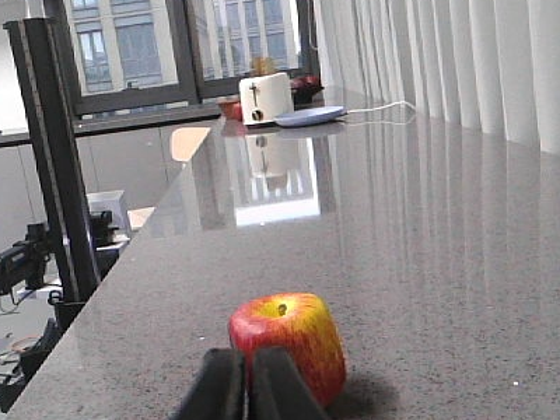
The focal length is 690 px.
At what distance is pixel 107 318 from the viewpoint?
63.7 centimetres

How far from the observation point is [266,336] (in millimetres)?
392

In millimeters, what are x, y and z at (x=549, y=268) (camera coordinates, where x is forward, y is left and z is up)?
(621, -236, -51)

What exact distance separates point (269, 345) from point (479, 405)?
0.412ft

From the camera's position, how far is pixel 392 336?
514mm

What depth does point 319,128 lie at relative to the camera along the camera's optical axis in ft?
6.824

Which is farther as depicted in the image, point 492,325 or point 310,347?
point 492,325

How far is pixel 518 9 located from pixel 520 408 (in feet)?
3.318

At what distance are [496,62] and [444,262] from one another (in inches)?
34.48

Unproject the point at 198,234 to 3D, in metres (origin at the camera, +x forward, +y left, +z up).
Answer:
(0.930, 0.111, -0.033)

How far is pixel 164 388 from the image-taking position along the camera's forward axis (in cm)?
47.3

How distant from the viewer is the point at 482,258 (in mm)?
670

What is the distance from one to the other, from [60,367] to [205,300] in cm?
15.9

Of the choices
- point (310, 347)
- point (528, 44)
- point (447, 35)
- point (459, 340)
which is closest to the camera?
point (310, 347)

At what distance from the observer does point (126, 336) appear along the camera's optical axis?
0.581 metres

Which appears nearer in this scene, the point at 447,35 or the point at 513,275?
the point at 513,275

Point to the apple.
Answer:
(294, 342)

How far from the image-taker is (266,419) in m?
0.096
